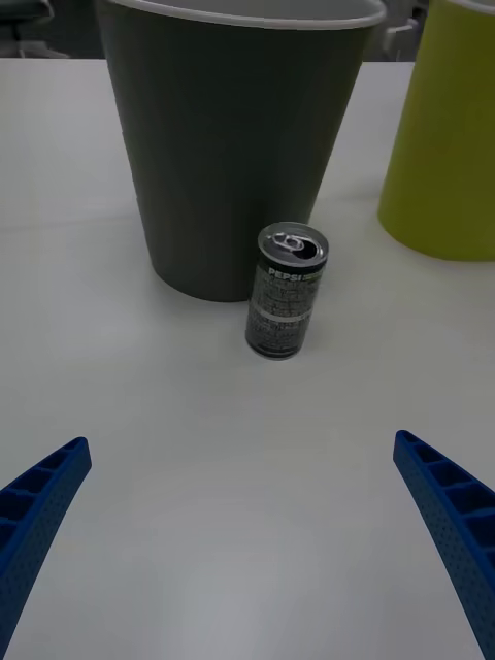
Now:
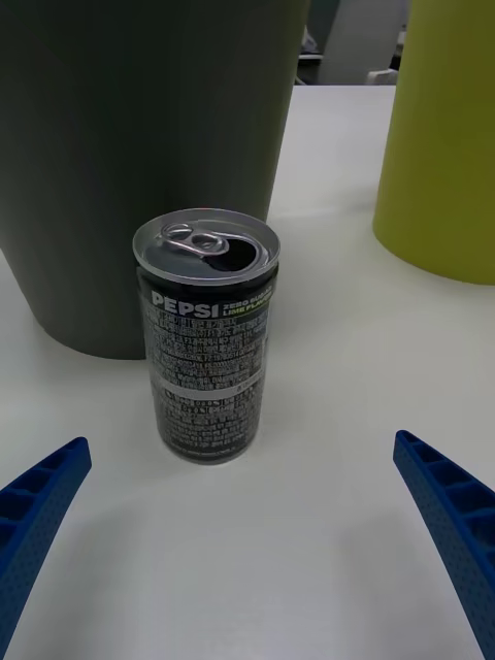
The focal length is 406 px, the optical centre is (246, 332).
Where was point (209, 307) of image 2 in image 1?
[297, 276]
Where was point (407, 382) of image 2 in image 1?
[391, 322]
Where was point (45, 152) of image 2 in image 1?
[209, 189]
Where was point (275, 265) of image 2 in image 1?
[326, 258]
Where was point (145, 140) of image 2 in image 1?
[261, 186]
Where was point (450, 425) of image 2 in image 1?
[412, 347]
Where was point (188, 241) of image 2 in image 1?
[284, 242]
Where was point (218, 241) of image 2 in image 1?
[298, 242]
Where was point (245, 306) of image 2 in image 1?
[312, 276]
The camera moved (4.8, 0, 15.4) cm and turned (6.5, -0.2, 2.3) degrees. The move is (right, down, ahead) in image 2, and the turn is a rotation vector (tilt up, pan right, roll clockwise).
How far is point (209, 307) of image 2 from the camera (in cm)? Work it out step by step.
In image 1: (297, 276)
Lens distortion: small
Corrected for the turn = (297, 276) rotated by (-6.5, 0.2, -2.3) degrees = (297, 320)
Parallax in x = 297 − 209 = 88 px
Pixels from centre = 297 − 246 = 51 px
Depth = (focal length × move right − pixels from centre × move ahead) ÷ parallax = (406 × 4.8 − 51 × 15.4) ÷ 88 = (1948.8 − 785.4) ÷ 88 = 1163.4 ÷ 88 = 13.2 cm
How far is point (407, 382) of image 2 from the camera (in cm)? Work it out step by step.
In image 1: (391, 322)
Lens distortion: small
Corrected for the turn = (391, 322) rotated by (-6.5, 0.2, -2.3) degrees = (393, 362)
Parallax in y = 362 − 382 = -20 px
Pixels from centre = 362 − 332 = 30 px
Depth = (focal length × move down − pixels from centre × move ahead) ÷ parallax = (406 × 0 − 30 × 15.4) ÷ (-20) = (0 − 462) ÷ (-20) = -462 ÷ (-20) = 23.1 cm
